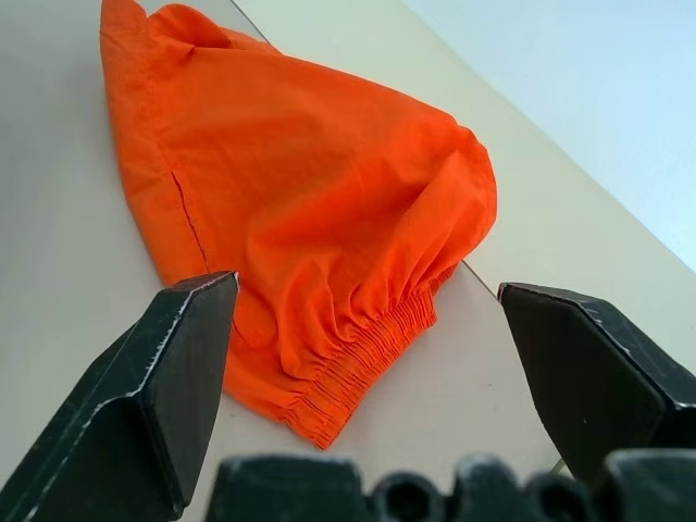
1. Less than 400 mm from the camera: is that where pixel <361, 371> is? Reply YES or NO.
YES.
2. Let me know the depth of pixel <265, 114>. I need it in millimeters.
Approximately 272 mm.
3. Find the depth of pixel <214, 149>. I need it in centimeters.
Approximately 28.2 cm.
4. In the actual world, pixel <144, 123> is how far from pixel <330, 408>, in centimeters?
Approximately 22.3 cm.
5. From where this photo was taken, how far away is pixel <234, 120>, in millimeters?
Approximately 278 mm.
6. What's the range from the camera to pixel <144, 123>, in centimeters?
Approximately 29.0 cm.
